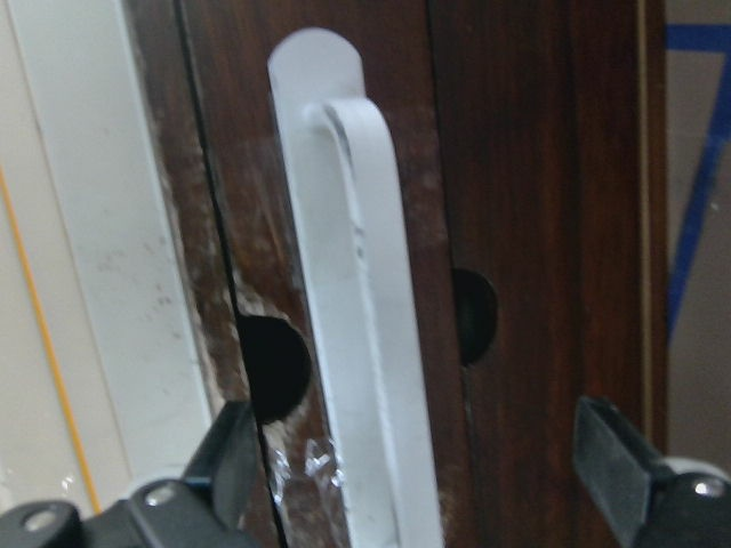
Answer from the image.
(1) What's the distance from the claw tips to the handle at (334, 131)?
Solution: Around 8.1 centimetres, I'd say.
